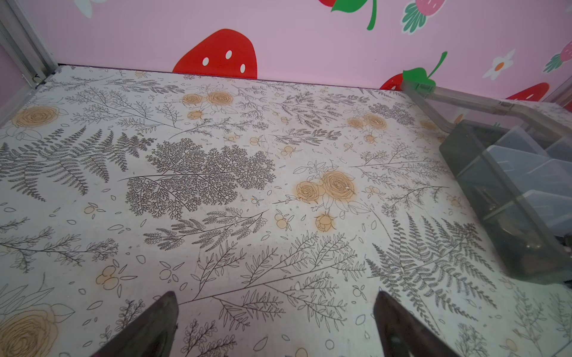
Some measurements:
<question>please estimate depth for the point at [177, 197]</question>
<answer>20.0 centimetres</answer>
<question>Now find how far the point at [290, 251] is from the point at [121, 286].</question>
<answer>13.4 centimetres</answer>
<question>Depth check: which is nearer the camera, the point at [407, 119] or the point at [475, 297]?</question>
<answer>the point at [475, 297]</answer>
